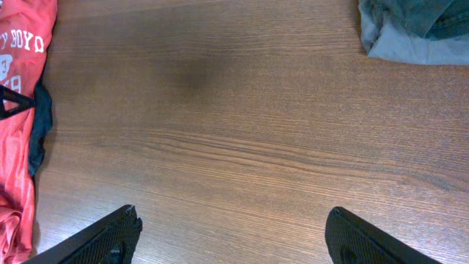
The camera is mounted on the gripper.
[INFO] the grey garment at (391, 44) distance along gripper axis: 239 mm.
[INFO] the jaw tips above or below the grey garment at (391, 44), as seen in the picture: Below.
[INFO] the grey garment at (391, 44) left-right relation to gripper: Right.
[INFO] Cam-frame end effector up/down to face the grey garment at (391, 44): Up.
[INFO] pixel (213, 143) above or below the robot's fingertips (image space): Above.
